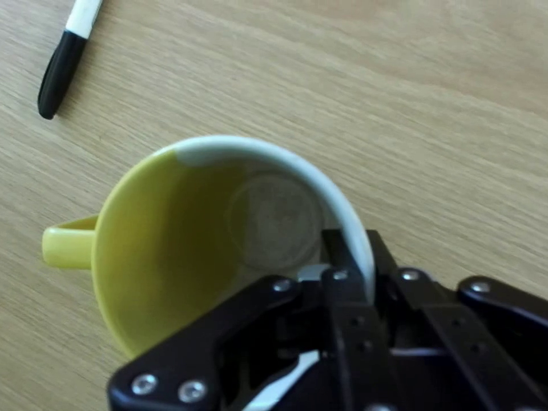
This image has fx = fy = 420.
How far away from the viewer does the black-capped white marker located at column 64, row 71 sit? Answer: 9.8 in.
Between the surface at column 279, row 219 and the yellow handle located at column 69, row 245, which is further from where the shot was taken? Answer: The surface at column 279, row 219.
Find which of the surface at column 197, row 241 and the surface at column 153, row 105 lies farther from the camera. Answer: The surface at column 153, row 105.
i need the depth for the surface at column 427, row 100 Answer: 8.8 in.
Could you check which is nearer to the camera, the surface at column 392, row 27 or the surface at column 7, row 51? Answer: The surface at column 392, row 27.
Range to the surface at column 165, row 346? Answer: 3.7 in.
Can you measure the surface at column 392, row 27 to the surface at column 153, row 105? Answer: 5.6 in.
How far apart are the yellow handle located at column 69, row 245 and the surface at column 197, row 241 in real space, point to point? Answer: 2.6 in.
